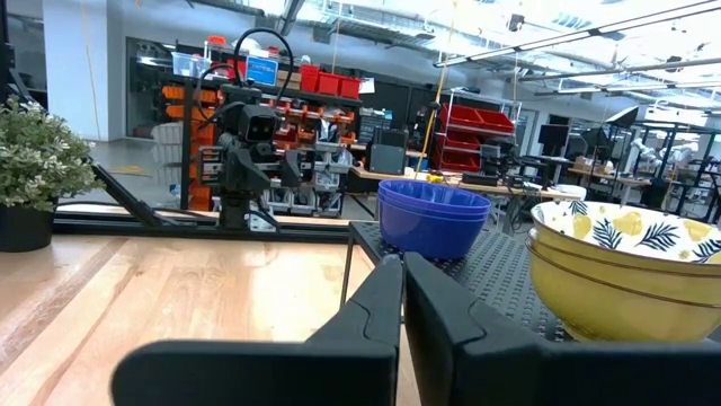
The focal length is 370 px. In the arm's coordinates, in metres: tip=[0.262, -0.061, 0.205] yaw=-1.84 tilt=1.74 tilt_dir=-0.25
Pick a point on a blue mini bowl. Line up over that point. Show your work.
Blue mini bowl: at (432, 236)
Where the gripper would land: below the picture
Gap right in the picture ≈ 0.061 m
Gap up in the picture ≈ 0.229 m
Picture right, in the arm's axes = (cos(yaw), sin(yaw)) = (cos(-1.84), sin(-1.84)) = (-0.266, -0.964)
Picture up, in the arm's axes = (-sin(yaw), cos(yaw)) = (0.964, -0.266)
Move = gap right × picture right + gap up × picture up = 0.061 × (-0.266, -0.964) + 0.229 × (0.964, -0.266) = (0.205, -0.120) m
New position = tip + move = (0.262, -0.061) + (0.205, -0.120) = (0.467, -0.181) m
Distance to move = √(0.205² + (-0.120)²) = 0.238 m
Lined up before moving (within 0.02 m)? 0.238 ≥ 0.02, so no
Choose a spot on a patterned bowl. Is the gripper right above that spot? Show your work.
Patterned bowl: at (642, 238)
Where the gripper would land: below the picture
Gap right in the picture ≈ 0.198 m
Gap up in the picture ≈ 0.153 m
Picture right, in the arm's axes = (cos(yaw), sin(yaw)) = (cos(-1.84), sin(-1.84)) = (-0.266, -0.964)
Picture up, in the arm's axes = (-sin(yaw), cos(yaw)) = (0.964, -0.266)
Move = gap right × picture right + gap up × picture up = 0.198 × (-0.266, -0.964) + 0.153 × (0.964, -0.266) = (0.095, -0.232) m
New position = tip + move = (0.262, -0.061) + (0.095, -0.232) = (0.357, -0.293) m
Distance to move = √(0.095² + (-0.232)²) = 0.251 m
Lined up (within 0.02 m)? 0.251 ≥ 0.02, so no
